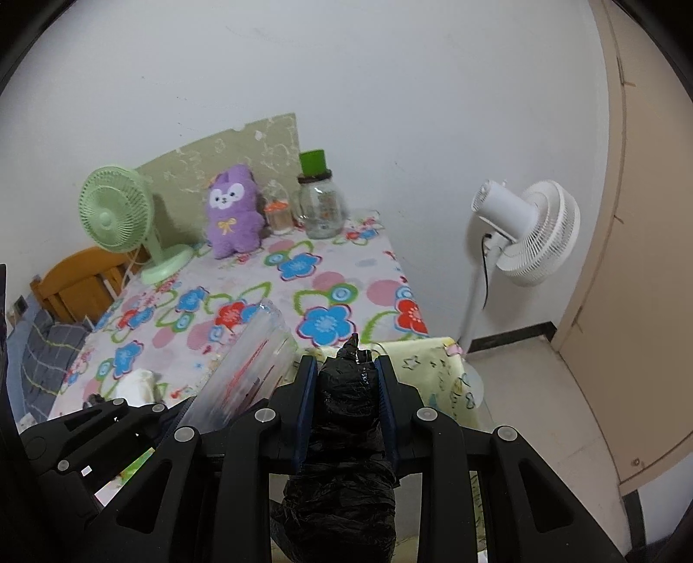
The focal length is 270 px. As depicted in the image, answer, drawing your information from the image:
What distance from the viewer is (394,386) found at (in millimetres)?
94

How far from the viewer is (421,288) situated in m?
0.838

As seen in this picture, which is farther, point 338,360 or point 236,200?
point 236,200

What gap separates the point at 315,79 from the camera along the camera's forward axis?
457mm

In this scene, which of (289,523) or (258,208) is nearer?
(289,523)

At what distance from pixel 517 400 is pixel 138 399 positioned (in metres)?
1.210

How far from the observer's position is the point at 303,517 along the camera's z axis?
7.6 centimetres

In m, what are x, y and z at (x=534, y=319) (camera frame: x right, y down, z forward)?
(0.873, 0.104, 1.000)

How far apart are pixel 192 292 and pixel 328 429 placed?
1.580 feet

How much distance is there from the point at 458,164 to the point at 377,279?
0.442 meters

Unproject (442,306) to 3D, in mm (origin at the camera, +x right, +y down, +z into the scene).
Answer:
(341, 33, 891)

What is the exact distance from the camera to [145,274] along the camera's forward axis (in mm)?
550

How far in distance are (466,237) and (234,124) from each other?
2.345ft

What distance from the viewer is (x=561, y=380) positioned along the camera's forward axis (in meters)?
0.880

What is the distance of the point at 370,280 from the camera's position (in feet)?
1.393

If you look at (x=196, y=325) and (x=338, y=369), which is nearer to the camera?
(x=338, y=369)

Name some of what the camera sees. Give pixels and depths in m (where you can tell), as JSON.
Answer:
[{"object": "clear roll", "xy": [251, 359]}, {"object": "black plastic bag roll", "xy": [346, 415], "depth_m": 0.098}]

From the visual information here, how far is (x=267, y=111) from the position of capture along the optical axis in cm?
49.9
